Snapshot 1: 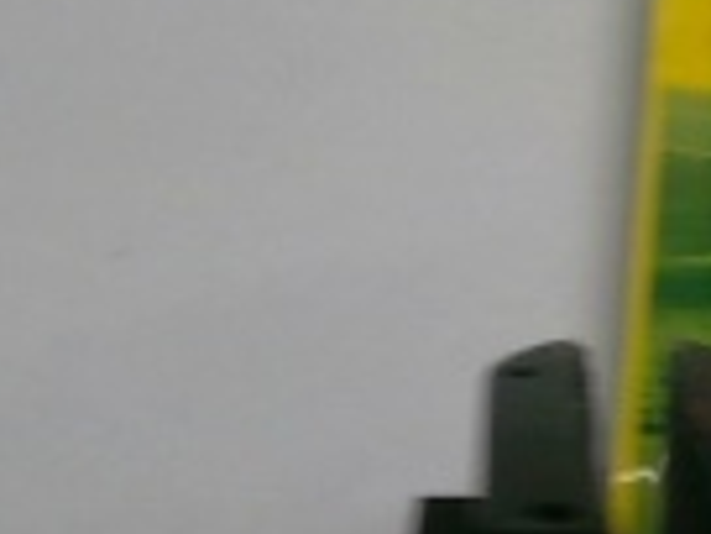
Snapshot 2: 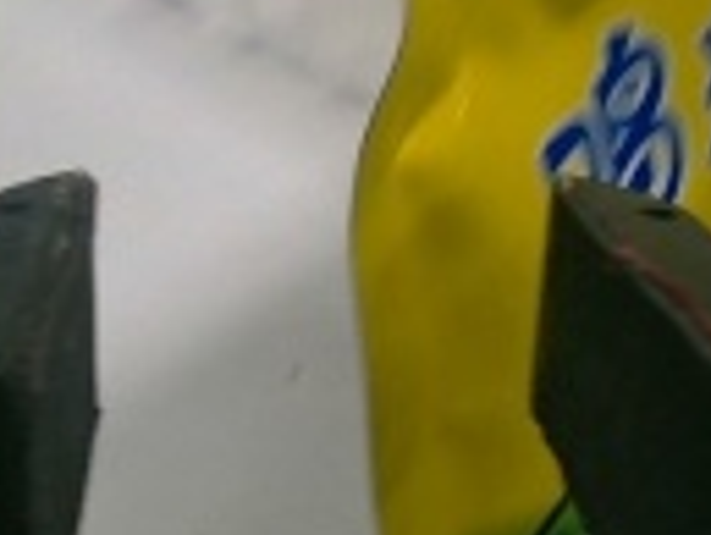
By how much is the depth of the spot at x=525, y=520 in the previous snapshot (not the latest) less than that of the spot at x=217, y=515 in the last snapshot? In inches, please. 6.8 inches
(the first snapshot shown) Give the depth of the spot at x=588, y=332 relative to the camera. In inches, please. 7.1 inches
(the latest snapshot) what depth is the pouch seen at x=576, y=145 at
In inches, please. 5.6 inches
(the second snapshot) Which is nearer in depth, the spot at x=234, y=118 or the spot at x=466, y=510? the spot at x=466, y=510
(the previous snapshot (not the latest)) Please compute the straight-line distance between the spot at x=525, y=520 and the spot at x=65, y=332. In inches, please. 4.7 inches
